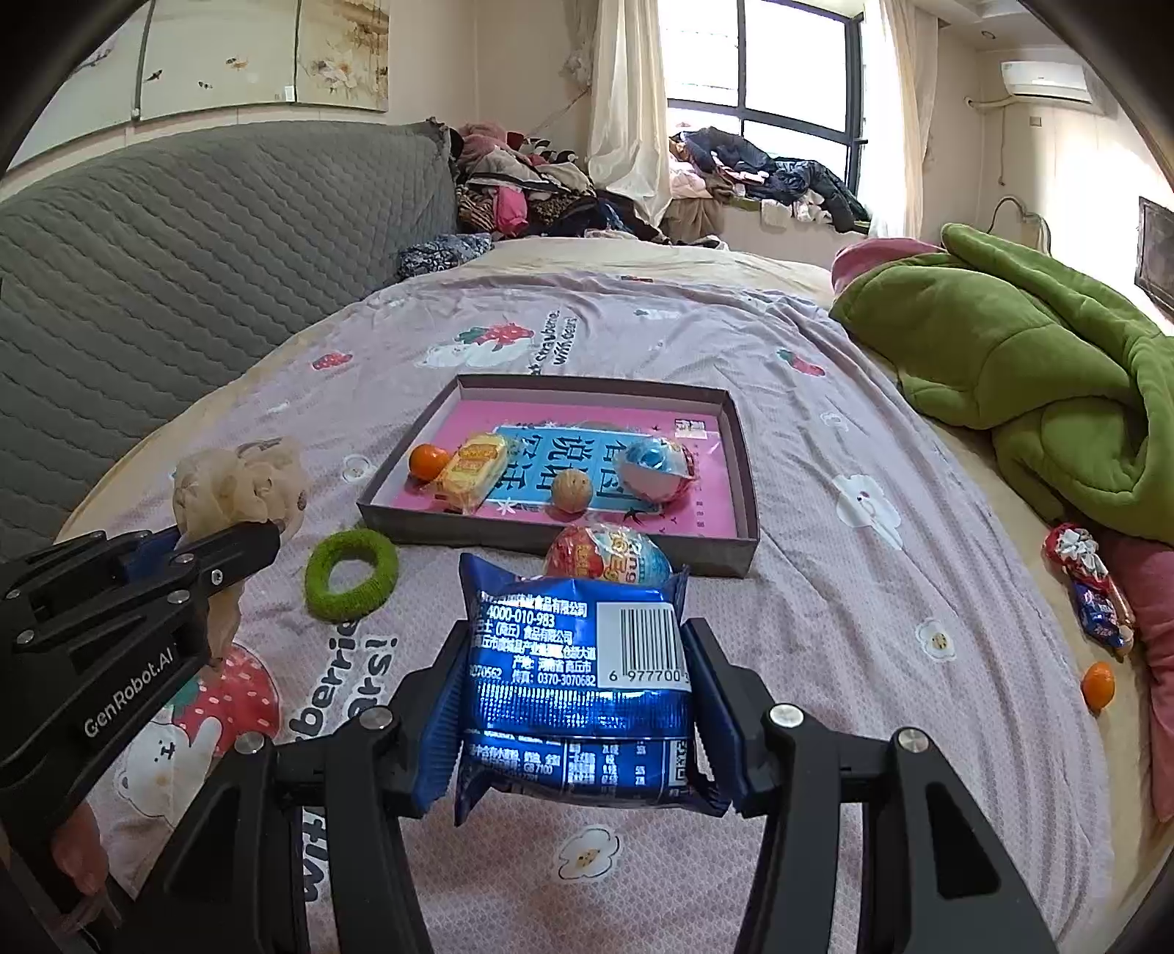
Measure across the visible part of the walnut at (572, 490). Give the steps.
Actual size ≈ 3.4 cm
Edge pixels: (572, 468), (572, 514)
Size in pixels = 514 − 468 = 46 px
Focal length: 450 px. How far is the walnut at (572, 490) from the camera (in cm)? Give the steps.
Distance = focal length × actual size / size in pixels = 450 × 3.4 / 46 = 33.3 cm
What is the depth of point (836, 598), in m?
0.274
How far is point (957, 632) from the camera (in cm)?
23.5
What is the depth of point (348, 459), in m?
0.404
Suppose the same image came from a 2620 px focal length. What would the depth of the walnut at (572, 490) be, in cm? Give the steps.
Distance = focal length × actual size / size in pixels = 2620 × 3.4 / 46 = 193.7 cm
